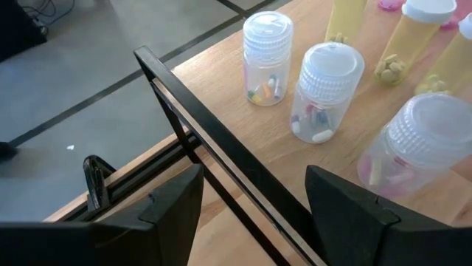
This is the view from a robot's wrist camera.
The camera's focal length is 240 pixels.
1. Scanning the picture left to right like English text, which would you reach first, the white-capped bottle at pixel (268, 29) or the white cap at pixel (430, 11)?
the white-capped bottle
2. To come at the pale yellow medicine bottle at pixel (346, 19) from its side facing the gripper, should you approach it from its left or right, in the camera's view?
left
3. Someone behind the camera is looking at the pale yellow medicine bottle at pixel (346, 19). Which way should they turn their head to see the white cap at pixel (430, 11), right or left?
right
